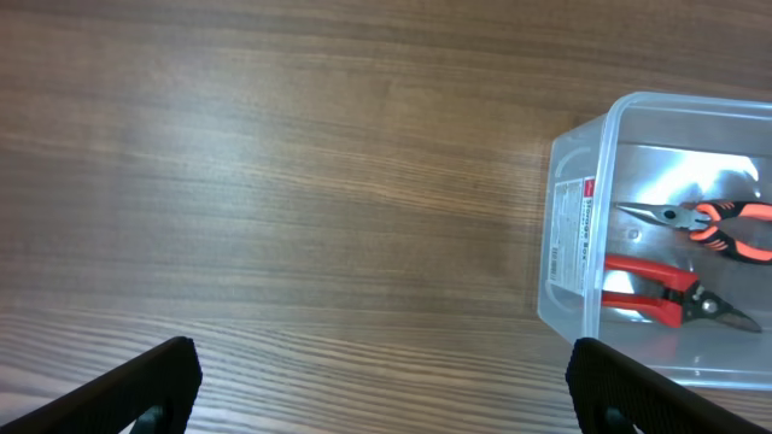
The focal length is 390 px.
How far is the orange pliers located at (697, 218) from my fingertips? Measure in cm. Round it. Tell me briefly.
=> 37 cm, roughly.
